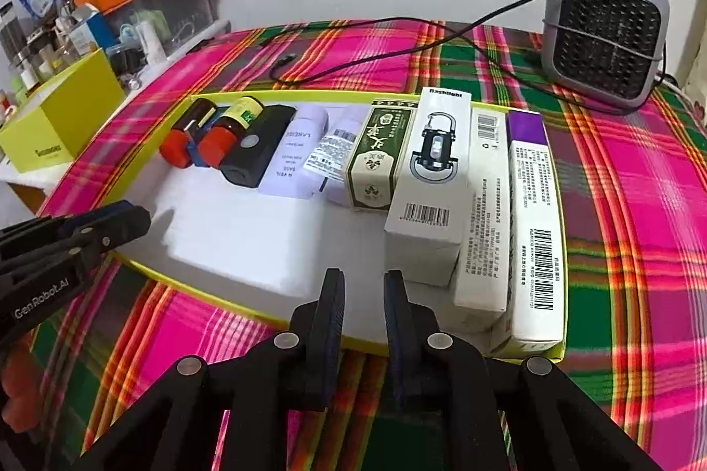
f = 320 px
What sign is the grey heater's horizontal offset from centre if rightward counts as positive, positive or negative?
positive
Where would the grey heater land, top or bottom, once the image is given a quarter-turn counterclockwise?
top
